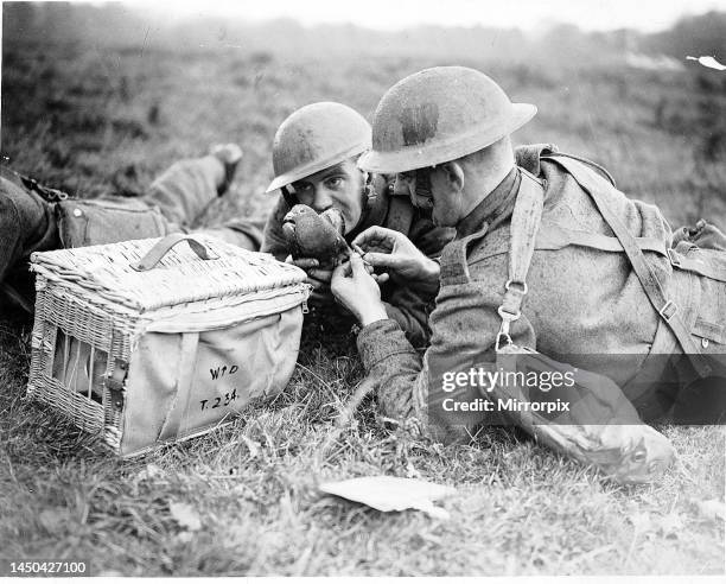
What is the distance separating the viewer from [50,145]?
517 centimetres

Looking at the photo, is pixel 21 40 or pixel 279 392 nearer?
pixel 279 392

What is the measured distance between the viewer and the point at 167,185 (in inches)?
194

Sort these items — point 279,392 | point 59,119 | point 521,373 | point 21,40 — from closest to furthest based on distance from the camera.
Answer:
point 521,373 < point 279,392 < point 21,40 < point 59,119

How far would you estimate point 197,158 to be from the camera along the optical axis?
17.6 ft

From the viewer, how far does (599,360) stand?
2.89m

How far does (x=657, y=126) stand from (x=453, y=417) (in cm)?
417

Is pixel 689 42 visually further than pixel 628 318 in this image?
Yes

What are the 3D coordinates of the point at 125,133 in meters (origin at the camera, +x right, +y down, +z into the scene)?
(-1.80, -1.20, 5.70)

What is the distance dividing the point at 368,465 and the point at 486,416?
1.67ft

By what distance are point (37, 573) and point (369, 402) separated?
4.73 ft

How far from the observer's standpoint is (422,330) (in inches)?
141

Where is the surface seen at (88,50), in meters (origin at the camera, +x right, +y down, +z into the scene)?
(-2.03, -1.79, 5.57)

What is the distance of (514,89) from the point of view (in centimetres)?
660

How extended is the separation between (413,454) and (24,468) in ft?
4.70

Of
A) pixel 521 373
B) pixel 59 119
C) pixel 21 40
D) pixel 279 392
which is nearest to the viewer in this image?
pixel 521 373

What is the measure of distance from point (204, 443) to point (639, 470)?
1.68 metres

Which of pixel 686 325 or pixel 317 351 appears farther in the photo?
pixel 317 351

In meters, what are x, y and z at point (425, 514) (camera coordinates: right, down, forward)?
(0.21, 0.76, 2.56)

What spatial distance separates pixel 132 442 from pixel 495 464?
4.58 feet

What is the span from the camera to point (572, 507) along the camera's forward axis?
268cm

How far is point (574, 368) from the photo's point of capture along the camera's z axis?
2762mm

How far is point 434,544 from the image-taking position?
2.47 m
